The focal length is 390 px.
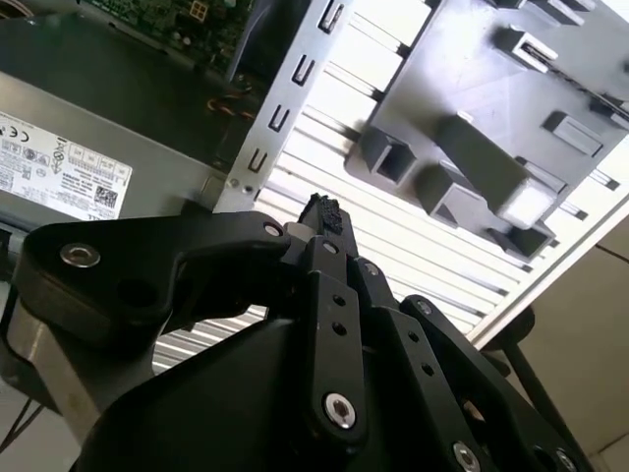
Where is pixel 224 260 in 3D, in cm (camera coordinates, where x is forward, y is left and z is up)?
(9.5, 2.2, -0.6)

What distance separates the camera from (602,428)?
7.030 ft

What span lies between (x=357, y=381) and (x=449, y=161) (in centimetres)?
32.5

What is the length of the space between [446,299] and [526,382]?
126.7 cm

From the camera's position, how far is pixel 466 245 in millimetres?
420

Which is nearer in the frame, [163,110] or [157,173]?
[157,173]

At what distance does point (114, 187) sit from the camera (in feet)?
0.650

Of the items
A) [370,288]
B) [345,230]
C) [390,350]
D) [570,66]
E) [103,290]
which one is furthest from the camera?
[570,66]

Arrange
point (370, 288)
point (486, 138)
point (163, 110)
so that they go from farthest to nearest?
1. point (486, 138)
2. point (163, 110)
3. point (370, 288)

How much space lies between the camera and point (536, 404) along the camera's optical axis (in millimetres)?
1392

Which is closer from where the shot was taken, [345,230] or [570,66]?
[345,230]

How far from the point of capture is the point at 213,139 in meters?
0.221

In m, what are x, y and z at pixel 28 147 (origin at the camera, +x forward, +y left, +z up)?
(0.185, 0.137, 0.042)

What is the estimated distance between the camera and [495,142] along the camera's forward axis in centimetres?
34.9

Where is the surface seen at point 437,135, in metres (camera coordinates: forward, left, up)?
(0.345, -0.111, 0.089)

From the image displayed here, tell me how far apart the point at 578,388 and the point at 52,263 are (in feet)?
7.974

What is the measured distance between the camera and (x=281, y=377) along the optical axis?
0.073m

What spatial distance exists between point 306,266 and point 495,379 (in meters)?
0.055

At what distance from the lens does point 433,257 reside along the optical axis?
42.8cm

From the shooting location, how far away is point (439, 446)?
0.210 feet

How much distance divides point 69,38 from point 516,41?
30.4 cm

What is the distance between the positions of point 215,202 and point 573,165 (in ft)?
1.116

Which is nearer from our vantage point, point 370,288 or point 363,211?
point 370,288
